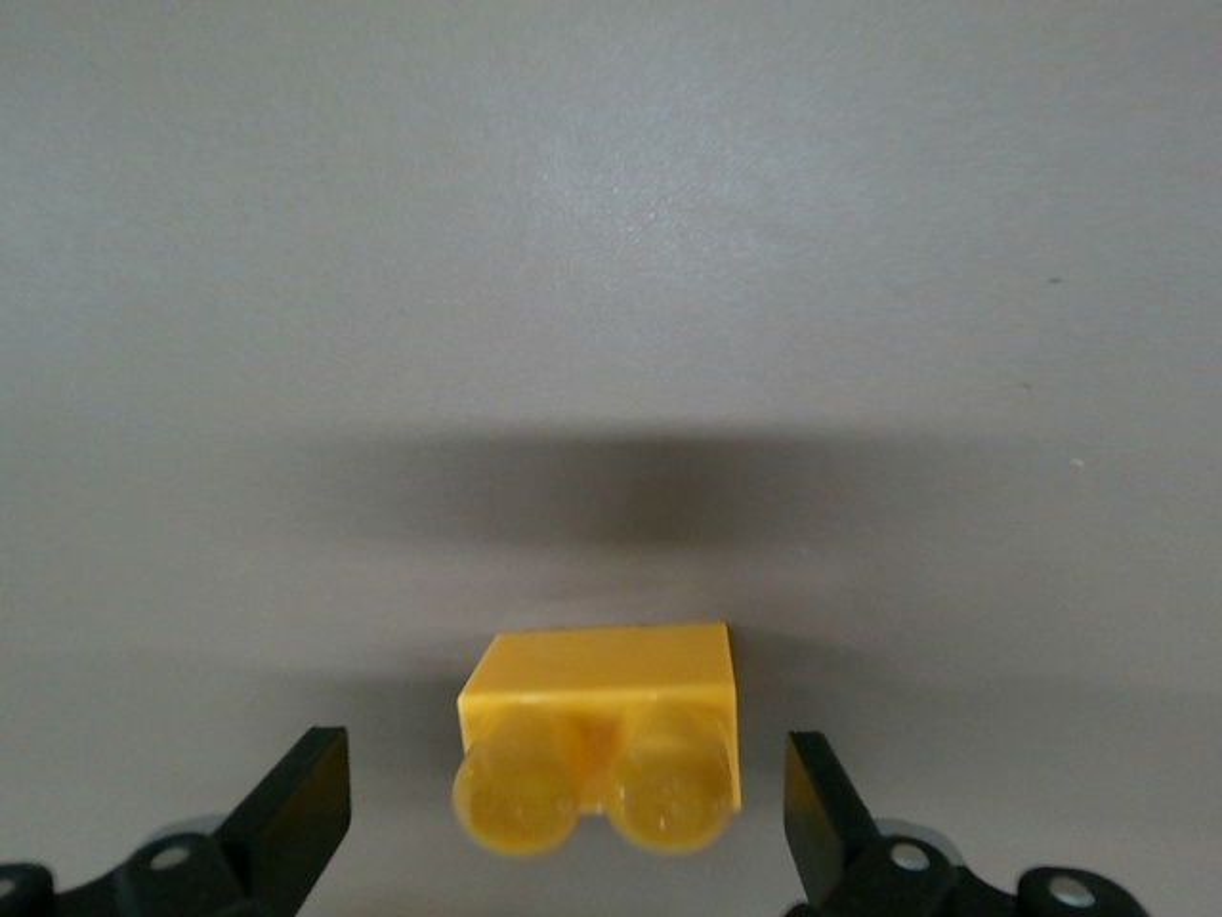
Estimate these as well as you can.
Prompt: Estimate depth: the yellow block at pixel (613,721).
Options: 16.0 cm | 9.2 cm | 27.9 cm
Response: 16.0 cm

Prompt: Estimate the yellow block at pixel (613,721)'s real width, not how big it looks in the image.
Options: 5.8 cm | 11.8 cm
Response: 5.8 cm

